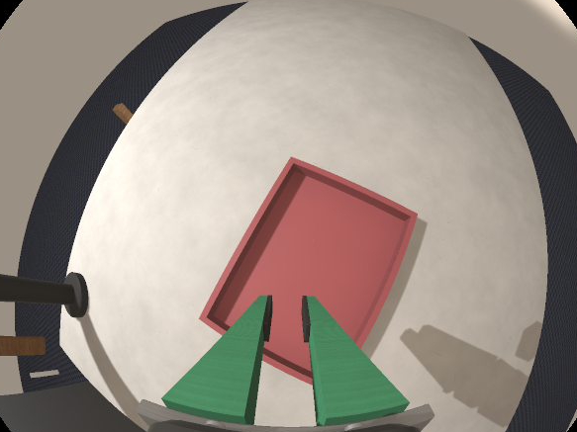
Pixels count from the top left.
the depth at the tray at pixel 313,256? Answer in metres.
Roughly 0.243 metres.
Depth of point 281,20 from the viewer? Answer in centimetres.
Estimated at 47.3 centimetres.
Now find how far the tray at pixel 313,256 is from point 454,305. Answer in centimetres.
Straight line: 20.1 centimetres.
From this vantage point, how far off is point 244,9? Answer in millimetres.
Estimated at 561 millimetres.
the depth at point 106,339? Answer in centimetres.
Roughly 23.1 centimetres.
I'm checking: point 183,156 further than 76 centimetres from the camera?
no
